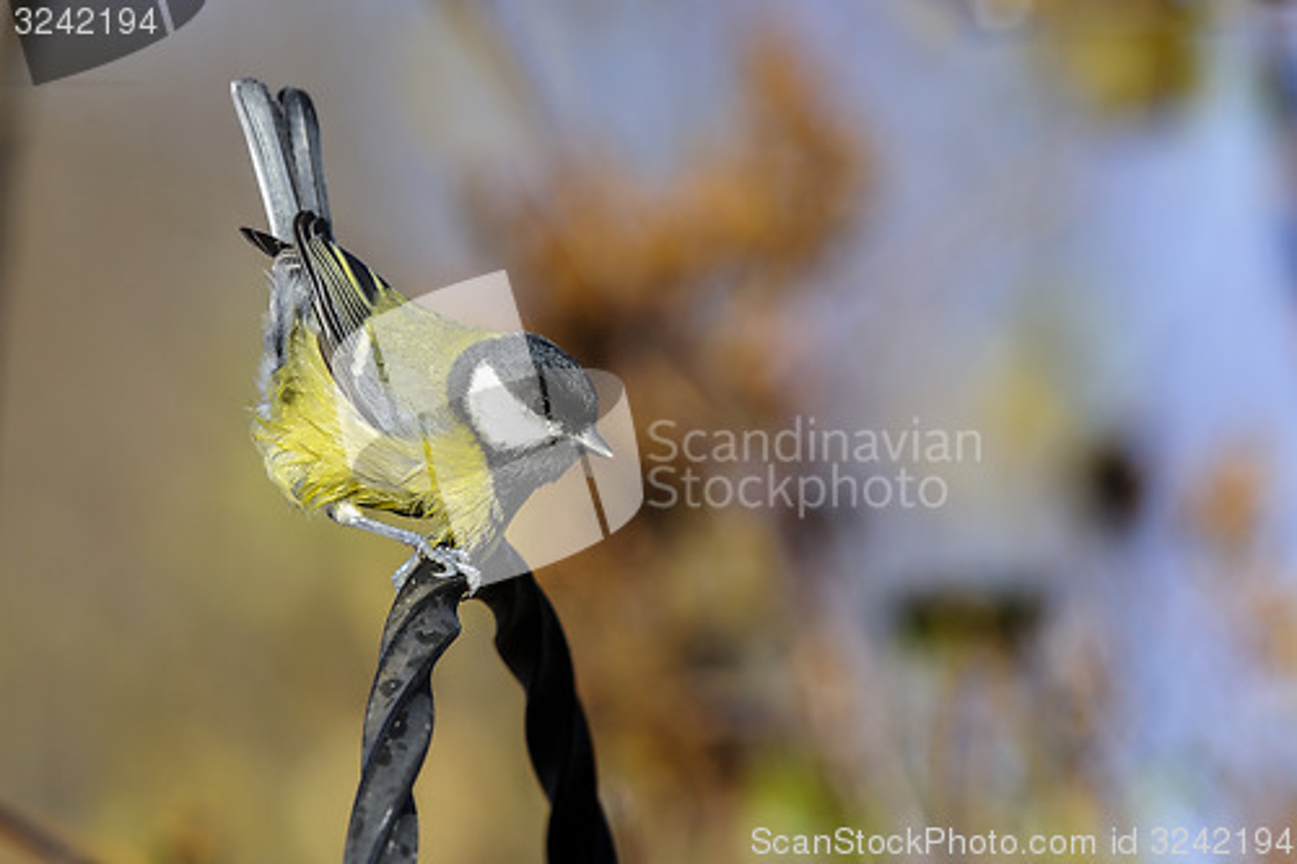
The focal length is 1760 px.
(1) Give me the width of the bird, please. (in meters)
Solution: Close to 0.059 m.
